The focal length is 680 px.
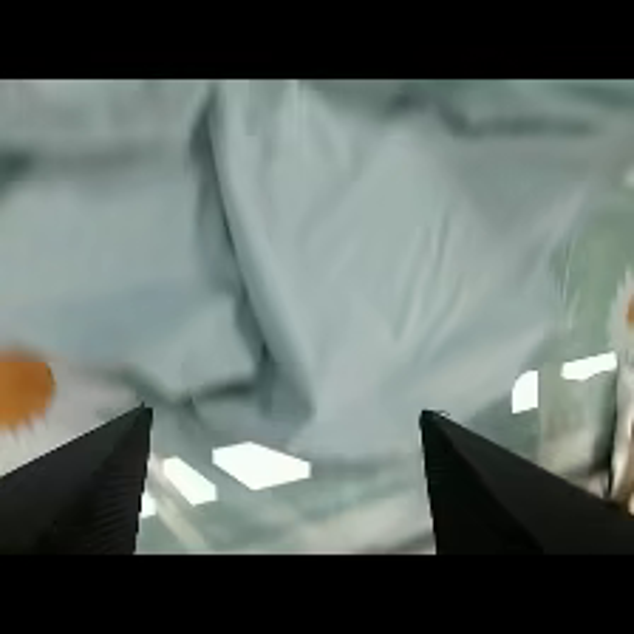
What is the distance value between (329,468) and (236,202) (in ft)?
0.64

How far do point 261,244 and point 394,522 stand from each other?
10.32 inches

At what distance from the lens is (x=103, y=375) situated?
32.8 cm

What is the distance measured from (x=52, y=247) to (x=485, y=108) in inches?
12.62

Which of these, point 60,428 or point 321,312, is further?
point 321,312

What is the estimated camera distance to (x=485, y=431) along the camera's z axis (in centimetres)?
57.6

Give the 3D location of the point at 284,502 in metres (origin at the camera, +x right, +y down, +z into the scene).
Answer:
(-0.007, 0.111, 0.431)

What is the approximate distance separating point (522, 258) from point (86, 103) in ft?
1.23

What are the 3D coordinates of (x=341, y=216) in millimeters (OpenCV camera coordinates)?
(27, -67, 407)

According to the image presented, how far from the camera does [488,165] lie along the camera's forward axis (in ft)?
1.61

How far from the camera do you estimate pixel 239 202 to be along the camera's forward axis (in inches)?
14.03

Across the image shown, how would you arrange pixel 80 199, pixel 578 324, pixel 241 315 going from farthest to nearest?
pixel 578 324
pixel 241 315
pixel 80 199

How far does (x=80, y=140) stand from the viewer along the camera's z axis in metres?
0.30

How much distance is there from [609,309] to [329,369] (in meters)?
0.38

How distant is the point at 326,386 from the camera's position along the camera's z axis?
43.2 cm

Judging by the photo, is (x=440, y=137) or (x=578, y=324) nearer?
(x=440, y=137)

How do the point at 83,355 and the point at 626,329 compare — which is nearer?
the point at 83,355

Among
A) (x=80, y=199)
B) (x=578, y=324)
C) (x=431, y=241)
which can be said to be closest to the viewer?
(x=80, y=199)

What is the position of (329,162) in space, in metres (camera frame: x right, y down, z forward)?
(0.020, -0.095, 0.392)

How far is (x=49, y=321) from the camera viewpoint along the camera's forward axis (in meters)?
0.30

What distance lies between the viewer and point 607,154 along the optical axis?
0.60m

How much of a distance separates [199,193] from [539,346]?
1.247 feet

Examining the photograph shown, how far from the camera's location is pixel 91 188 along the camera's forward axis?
0.30 m
